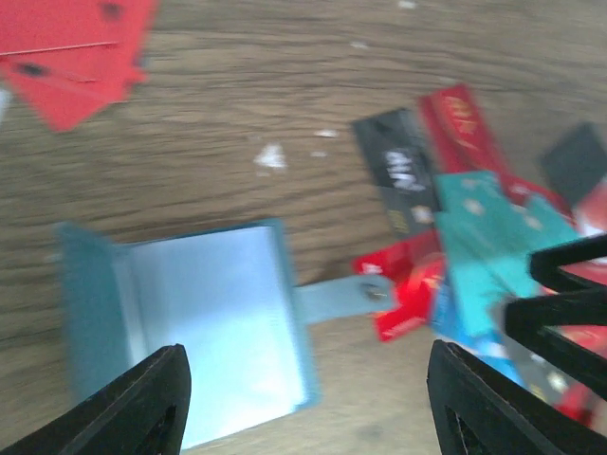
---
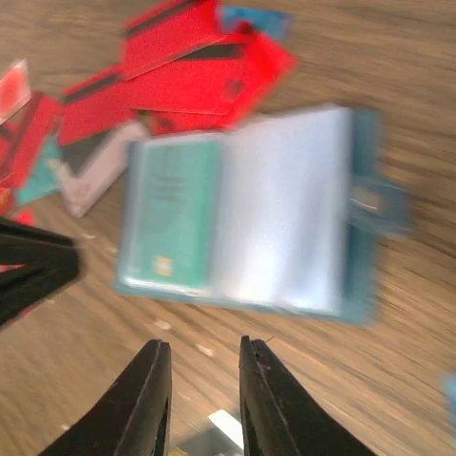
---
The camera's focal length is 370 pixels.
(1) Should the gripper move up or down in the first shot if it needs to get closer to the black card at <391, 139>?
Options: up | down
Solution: up
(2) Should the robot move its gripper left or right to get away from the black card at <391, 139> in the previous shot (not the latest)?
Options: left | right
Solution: left
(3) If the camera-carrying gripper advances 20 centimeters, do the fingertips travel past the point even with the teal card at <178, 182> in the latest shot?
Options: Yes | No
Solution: Yes
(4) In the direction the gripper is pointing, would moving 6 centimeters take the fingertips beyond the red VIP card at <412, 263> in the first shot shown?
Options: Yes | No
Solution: No
